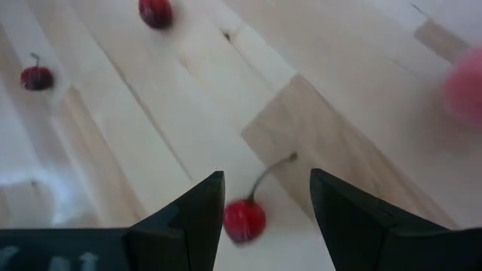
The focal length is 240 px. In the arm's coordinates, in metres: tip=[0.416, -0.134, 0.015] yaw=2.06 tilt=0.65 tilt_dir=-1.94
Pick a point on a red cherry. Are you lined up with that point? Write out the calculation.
Red cherry: pixel (244, 220)
Spot straight below the gripper: (279, 179)
Error right in the picture ≈ -0.012 m
Error up in the picture ≈ -0.020 m
Picture right, in the arm's axes = (cos(yaw), sin(yaw)) = (cos(2.06), sin(2.06)) = (-0.470, 0.883)
Picture up, in the arm's axes = (-sin(yaw), cos(yaw)) = (-0.883, -0.470)
Move = error right · picture right + error up · picture up = -0.012 · (-0.470, 0.883) + (-0.020) · (-0.883, -0.470) = (0.023, -0.001) m
Goal = tip + move = (0.416, -0.134) + (0.023, -0.001) = (0.439, -0.135) m
Length of the move = √(0.023² + (-0.001)²) = 0.023 m
Lined up (within 0.02 m)? 0.023 ≥ 0.02, so no
